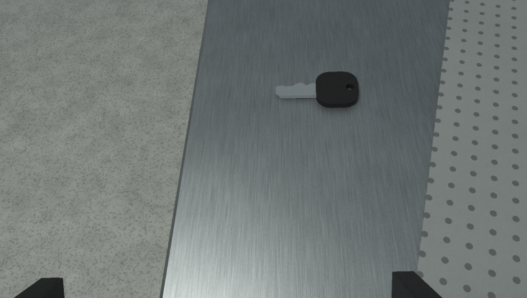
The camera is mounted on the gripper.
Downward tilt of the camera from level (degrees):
57°
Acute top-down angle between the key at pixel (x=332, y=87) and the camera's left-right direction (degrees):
3°
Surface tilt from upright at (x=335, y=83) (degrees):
90°
